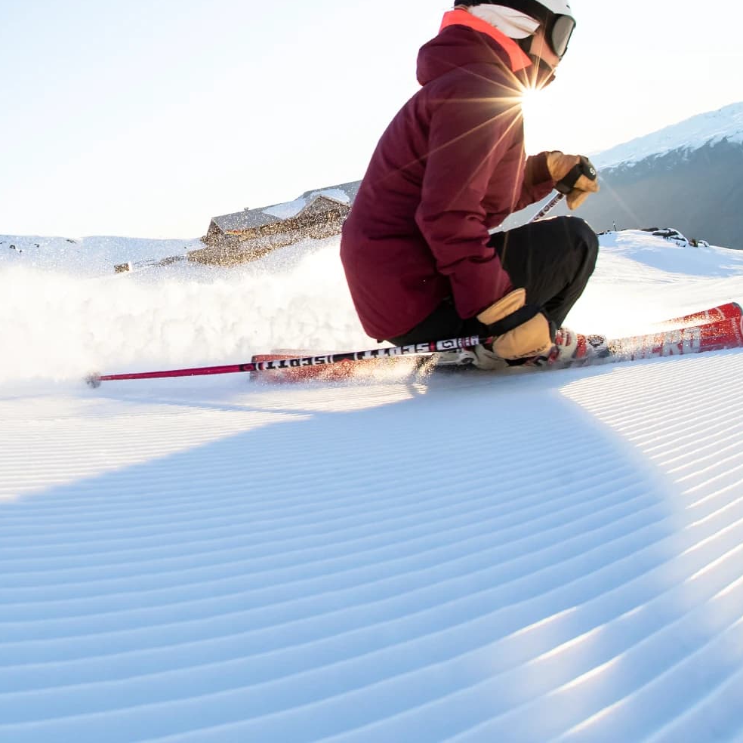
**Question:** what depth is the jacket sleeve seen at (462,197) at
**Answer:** 1666 mm

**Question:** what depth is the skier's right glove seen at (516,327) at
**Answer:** 1826 mm

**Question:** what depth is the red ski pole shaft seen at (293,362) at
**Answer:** 2167 mm

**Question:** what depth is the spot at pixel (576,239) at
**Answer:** 1987 mm

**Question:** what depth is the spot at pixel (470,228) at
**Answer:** 1697 mm

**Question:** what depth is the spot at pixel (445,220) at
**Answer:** 1679 mm

